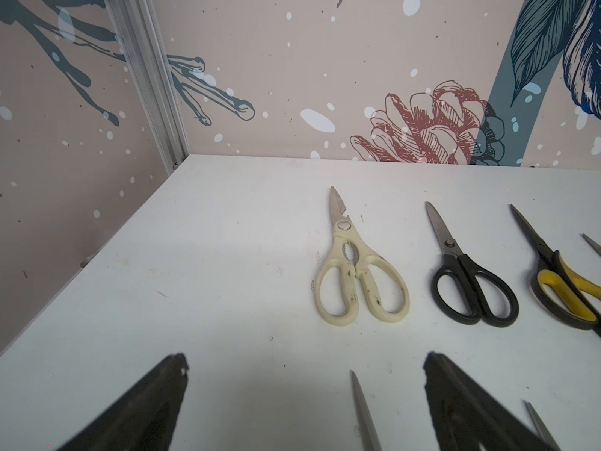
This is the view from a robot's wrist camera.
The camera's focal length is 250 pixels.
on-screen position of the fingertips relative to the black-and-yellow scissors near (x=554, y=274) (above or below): below
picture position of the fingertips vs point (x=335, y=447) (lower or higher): higher
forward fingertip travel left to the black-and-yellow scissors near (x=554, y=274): 5 inches
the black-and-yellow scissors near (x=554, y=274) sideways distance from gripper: right: 9 inches
